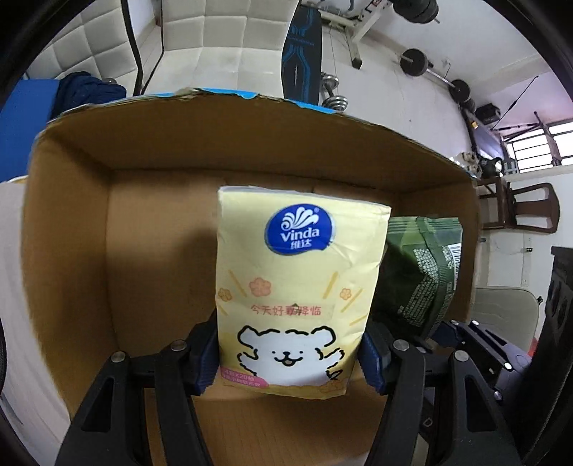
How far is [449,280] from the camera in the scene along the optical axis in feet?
0.35

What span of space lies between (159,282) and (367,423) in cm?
23.3

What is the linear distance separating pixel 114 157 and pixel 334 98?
3.368 feet

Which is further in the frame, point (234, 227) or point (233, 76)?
point (233, 76)

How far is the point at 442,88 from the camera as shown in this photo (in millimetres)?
1315

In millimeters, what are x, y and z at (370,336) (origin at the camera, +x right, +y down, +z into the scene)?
(34, 39, 82)

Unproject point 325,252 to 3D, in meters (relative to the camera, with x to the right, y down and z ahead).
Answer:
(0.012, 0.003, 0.074)

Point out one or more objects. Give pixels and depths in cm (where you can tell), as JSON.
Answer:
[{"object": "open brown cardboard box", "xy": [72, 251]}, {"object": "yellow tissue pack", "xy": [297, 287], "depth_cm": 7.5}]

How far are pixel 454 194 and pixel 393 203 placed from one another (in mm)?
73

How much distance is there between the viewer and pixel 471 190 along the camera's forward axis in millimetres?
138

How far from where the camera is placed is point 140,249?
0.501 feet

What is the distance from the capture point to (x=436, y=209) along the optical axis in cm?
17.8

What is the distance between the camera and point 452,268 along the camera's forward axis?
0.11 meters

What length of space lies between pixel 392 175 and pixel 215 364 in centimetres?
17.5

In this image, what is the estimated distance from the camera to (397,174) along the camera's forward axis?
15.3 centimetres

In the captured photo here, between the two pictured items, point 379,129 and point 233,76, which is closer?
point 379,129

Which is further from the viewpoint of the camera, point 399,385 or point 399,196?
point 399,196

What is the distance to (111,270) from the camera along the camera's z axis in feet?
0.48
